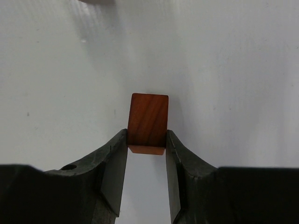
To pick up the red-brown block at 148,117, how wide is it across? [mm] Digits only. 29
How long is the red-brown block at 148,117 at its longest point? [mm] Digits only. 49
